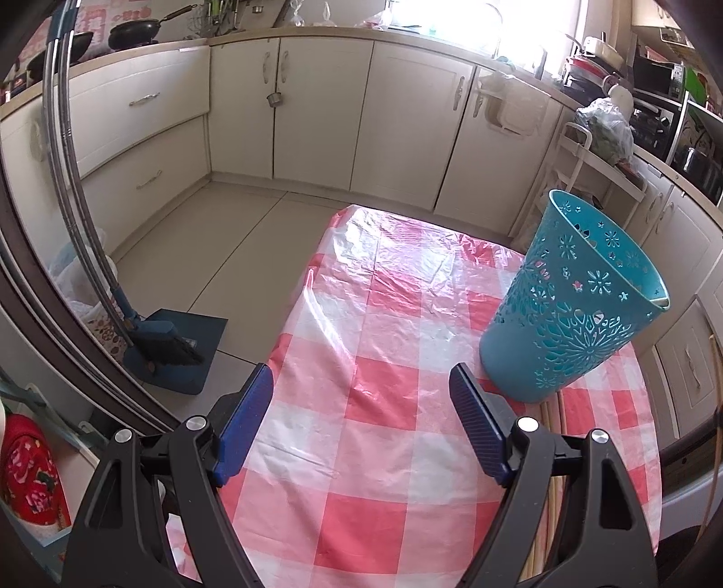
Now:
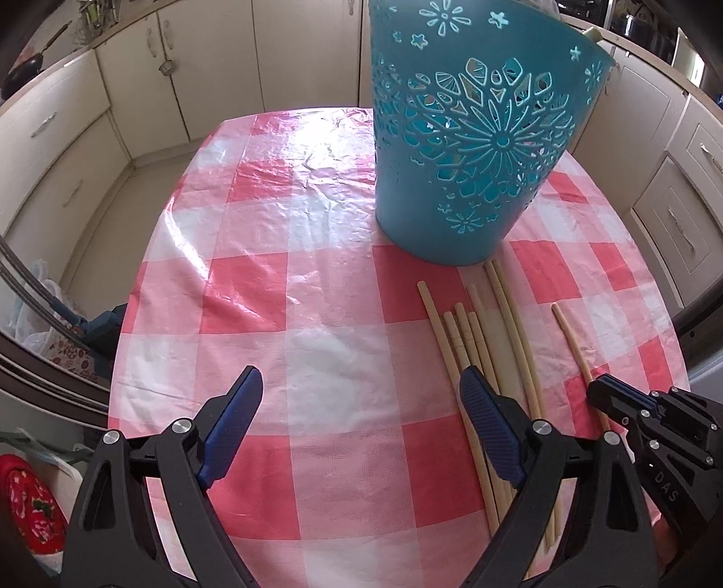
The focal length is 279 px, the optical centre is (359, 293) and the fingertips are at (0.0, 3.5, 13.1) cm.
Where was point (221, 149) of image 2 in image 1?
[355, 240]
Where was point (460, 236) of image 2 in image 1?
[538, 388]
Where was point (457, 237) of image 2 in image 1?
[535, 388]
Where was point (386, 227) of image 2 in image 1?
[488, 367]
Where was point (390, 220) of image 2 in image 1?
[495, 365]
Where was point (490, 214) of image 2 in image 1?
[562, 380]
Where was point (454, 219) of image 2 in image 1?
[540, 379]
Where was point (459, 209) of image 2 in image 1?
[547, 375]
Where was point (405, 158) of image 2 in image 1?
[529, 338]
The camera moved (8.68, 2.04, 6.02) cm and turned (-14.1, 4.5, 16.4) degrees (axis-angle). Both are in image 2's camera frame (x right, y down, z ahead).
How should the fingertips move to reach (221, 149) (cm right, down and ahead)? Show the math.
In image 1: (355, 240)
Lens distortion: too large to triangulate
Depth by eye: about 23.8 cm
Right of the camera: about -14.5 cm
Down from the camera: about -15.2 cm
Offset = (right, down, depth) - fingertips = (-14.5, -15.2, 23.8) - (0.0, 3.5, 13.1) = (-14.5, -18.7, 10.7) cm
Between the fingers? no
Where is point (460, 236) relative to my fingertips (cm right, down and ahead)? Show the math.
In image 1: (538, 388)
Lens distortion: too large to triangulate
Depth by eye: about 15.0 cm
Right of the camera: about 5.8 cm
Down from the camera: about -3.3 cm
Offset = (right, down, depth) - fingertips = (5.8, -3.3, 15.0) - (0.0, 3.5, 13.1) = (5.8, -6.8, 1.9) cm
Between the fingers? no
